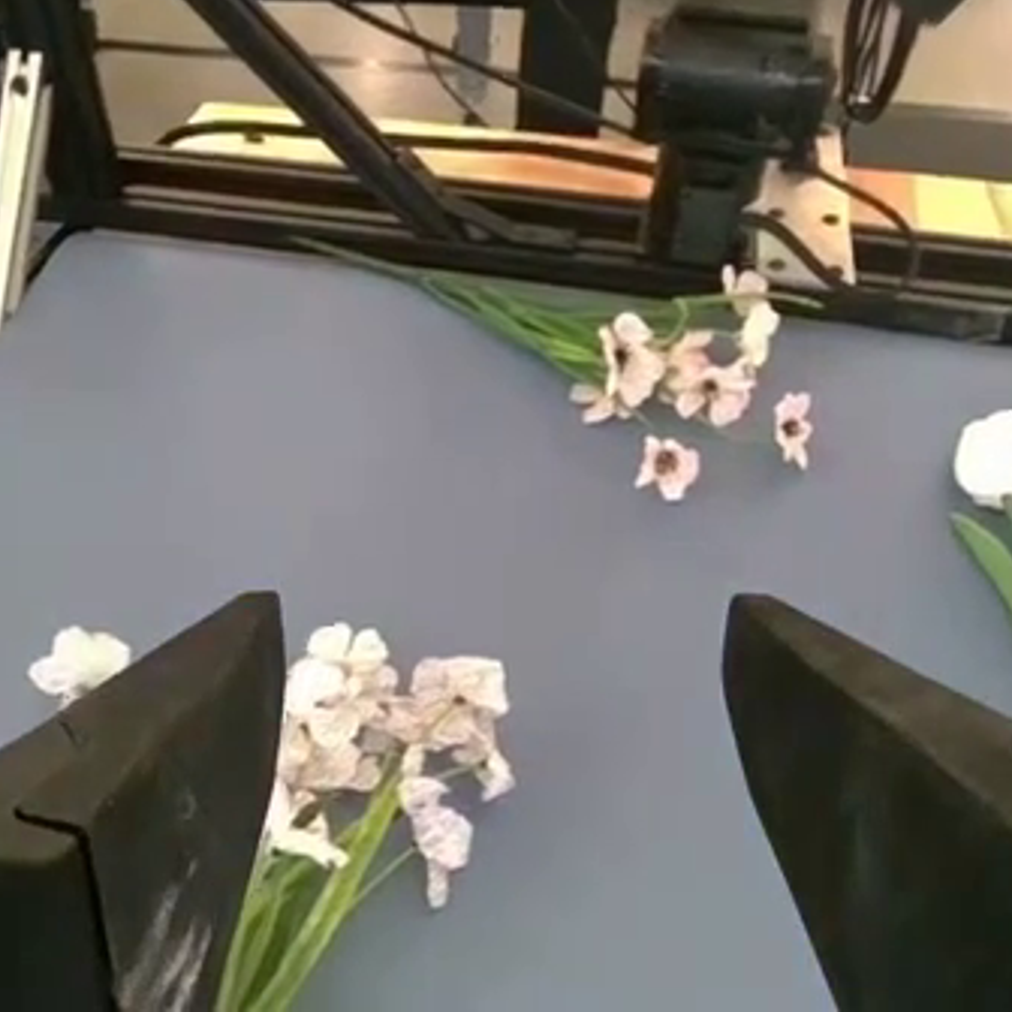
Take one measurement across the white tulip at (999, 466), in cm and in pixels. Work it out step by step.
Actual span: about 4.1 cm
Edges: (999, 414), (999, 507)
Span in the image = 507 - 414 = 93 px
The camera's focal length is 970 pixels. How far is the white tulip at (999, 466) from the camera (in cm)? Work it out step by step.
Depth = focal length * actual span / span in the image = 970 * 4.1 / 93 = 42.8 cm
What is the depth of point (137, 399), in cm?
47.8
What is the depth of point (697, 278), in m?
0.521
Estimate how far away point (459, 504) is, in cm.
42.7
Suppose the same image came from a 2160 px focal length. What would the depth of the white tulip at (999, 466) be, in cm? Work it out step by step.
Depth = focal length * actual span / span in the image = 2160 * 4.1 / 93 = 95.2 cm
